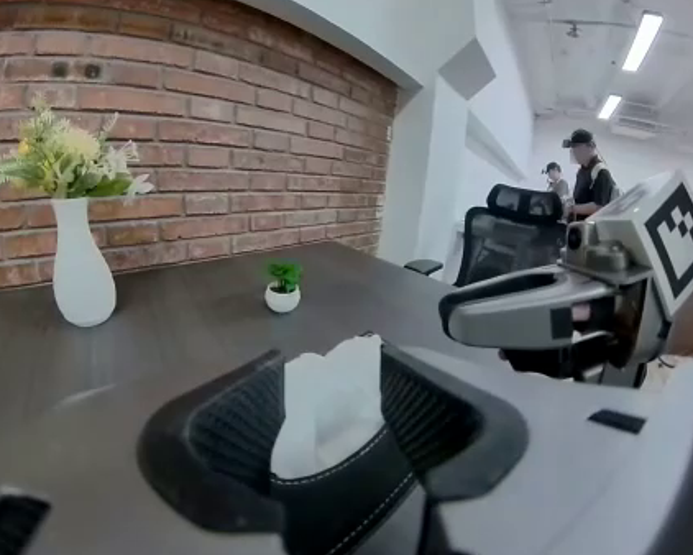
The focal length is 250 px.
Q: Identify the one closer to the camera: pixel column 444, row 261 or pixel column 146, row 155. Answer in a sentence.
A: Checking pixel column 444, row 261 against pixel column 146, row 155, the one with less depth is pixel column 146, row 155.
Q: How far is pixel column 273, row 362 from pixel column 146, row 155? Answer in a sentence.
A: The direct distance between pixel column 273, row 362 and pixel column 146, row 155 works out to 58.9 centimeters.
Q: Please tell me the depth of pixel column 312, row 132 as seen from the camera. Answer in a sentence.
A: Relative to the camera, pixel column 312, row 132 sits at a depth of 69.6 centimeters.
Q: depth of pixel column 273, row 362
Answer in a sentence.
A: From where the picture was taken, pixel column 273, row 362 is about 9.5 centimeters away.
Q: Which is at a greater distance from the camera, pixel column 529, row 224 or pixel column 279, row 179? Answer in a sentence.
A: Comparing pixel column 279, row 179 and pixel column 529, row 224, the more distant object is pixel column 529, row 224.
Q: Check whether the distance from the camera to pixel column 324, row 183 exceeds 50 centimeters.
A: yes
Q: Distance, pixel column 324, row 183 to pixel column 312, row 132? Answer in a sentence.
A: distance from pixel column 324, row 183 to pixel column 312, row 132 is roughly 18.0 centimeters
